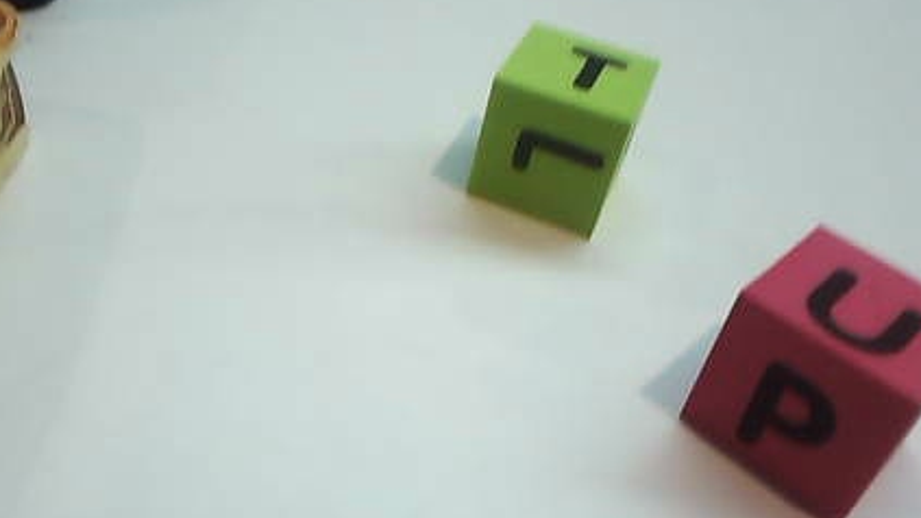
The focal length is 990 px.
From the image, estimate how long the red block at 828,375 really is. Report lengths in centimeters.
7.1 centimetres
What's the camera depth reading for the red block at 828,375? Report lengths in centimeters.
25.7 centimetres
